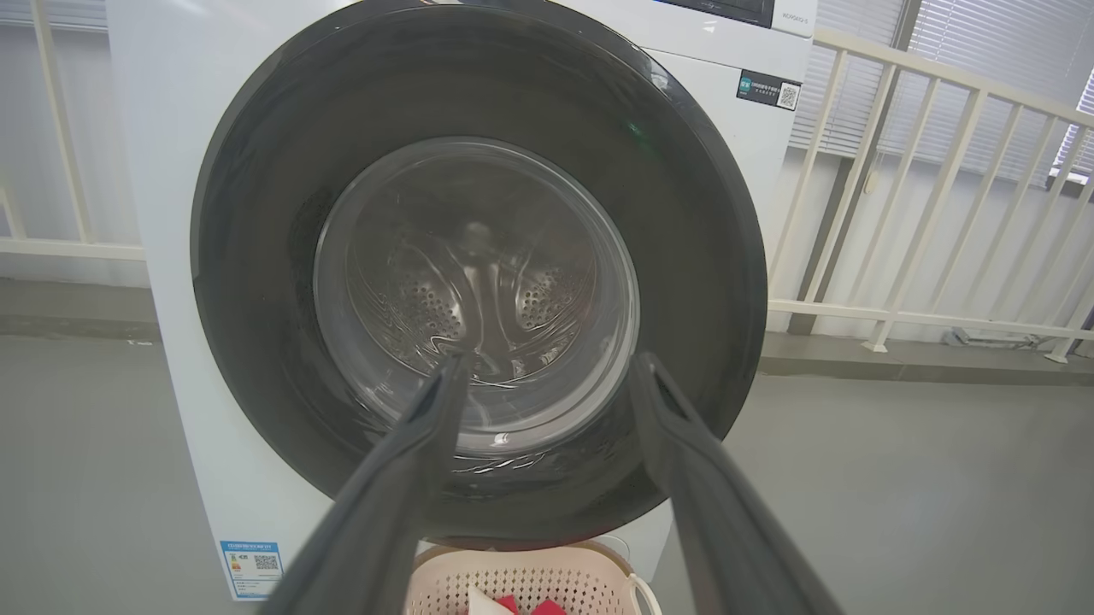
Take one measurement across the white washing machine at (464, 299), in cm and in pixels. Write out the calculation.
Physical size ≈ 53.2 cm
Opposite edges: (155, 299), (765, 299)
Size in the image = 765 − 155 = 610 px
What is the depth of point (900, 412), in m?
1.25
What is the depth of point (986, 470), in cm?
99.6
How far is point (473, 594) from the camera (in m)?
0.49
